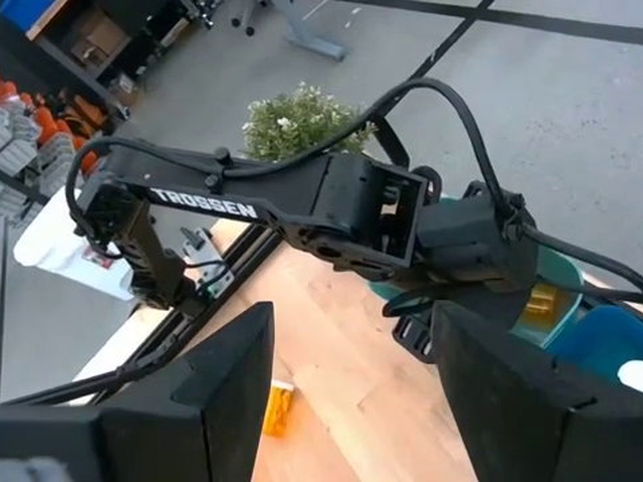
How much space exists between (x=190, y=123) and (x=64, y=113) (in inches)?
49.90

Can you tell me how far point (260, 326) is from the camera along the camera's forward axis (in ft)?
0.288

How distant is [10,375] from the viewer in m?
2.666

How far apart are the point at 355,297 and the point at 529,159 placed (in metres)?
1.211

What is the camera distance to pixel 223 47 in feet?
12.092

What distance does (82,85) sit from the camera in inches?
150.22

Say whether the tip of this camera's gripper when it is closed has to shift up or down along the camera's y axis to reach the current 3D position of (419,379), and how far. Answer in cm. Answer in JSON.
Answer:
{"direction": "down", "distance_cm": 14.1}

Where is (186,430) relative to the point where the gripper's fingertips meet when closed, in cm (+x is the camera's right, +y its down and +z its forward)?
(-2.4, 0.4, -5.8)

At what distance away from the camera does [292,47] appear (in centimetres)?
295.4

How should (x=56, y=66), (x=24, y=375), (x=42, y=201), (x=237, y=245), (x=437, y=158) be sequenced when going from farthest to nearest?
1. (x=56, y=66)
2. (x=24, y=375)
3. (x=42, y=201)
4. (x=437, y=158)
5. (x=237, y=245)

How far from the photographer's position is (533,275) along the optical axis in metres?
0.319

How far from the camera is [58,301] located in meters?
2.817

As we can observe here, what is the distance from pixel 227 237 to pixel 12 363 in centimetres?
277.0

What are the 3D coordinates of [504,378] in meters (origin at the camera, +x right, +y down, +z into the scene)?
(0.031, 0.023, 0.073)

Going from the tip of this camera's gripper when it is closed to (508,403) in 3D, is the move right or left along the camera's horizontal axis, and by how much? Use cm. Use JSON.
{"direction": "right", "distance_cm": 2.4}

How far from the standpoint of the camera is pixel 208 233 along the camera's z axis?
0.845 metres

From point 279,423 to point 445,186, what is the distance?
132.1 centimetres

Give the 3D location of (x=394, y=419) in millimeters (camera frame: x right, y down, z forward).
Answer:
(83, 204, 493)

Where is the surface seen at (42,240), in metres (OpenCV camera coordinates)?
(-1.359, -0.003, 2.048)

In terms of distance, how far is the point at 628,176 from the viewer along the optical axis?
52.16 inches

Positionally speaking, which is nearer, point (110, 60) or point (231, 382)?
point (231, 382)

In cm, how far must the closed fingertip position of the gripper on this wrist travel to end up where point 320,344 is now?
50.3

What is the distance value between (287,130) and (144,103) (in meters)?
4.143

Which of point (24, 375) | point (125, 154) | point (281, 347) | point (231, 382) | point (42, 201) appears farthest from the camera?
point (24, 375)

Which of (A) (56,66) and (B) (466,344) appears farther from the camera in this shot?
(A) (56,66)

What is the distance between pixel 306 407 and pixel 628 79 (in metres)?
1.601

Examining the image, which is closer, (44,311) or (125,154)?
(125,154)
